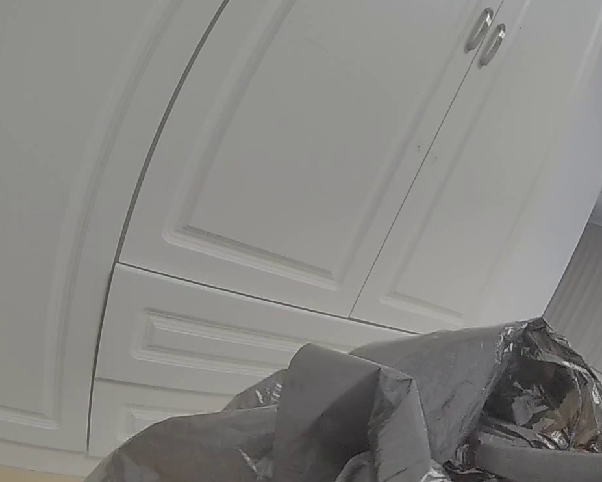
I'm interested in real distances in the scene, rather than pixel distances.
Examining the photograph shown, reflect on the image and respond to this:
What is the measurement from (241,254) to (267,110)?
20.7 centimetres

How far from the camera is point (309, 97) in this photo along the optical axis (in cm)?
47.7

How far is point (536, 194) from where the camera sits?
71.5cm

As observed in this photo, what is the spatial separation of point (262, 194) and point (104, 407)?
16.87 inches

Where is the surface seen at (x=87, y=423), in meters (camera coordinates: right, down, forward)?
(-0.375, 0.286, 0.486)

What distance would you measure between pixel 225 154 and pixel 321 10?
24.4 cm

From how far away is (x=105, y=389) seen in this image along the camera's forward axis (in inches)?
19.07

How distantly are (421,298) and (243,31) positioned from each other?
58.4 cm

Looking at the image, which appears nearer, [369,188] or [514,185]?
[369,188]

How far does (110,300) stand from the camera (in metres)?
0.45

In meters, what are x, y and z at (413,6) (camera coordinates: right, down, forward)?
(0.163, -0.392, 0.478)

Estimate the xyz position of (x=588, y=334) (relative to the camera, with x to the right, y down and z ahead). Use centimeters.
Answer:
(471.6, 145.8, 412.1)

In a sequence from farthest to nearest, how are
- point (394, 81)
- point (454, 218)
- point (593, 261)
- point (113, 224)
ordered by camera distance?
point (593, 261) > point (454, 218) > point (394, 81) > point (113, 224)

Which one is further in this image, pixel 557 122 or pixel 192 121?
pixel 557 122

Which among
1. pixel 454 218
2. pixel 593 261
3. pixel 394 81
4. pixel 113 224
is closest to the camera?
pixel 113 224

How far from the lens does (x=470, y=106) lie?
0.57 metres

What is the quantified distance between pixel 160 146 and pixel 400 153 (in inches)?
14.61

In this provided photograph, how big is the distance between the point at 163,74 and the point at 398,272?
50.7 cm

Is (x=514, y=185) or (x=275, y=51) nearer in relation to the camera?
(x=275, y=51)

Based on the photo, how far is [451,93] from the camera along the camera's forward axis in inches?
21.78

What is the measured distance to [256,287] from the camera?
53.4 cm

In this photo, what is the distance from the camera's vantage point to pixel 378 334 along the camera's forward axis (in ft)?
2.10

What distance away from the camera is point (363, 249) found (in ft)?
1.93
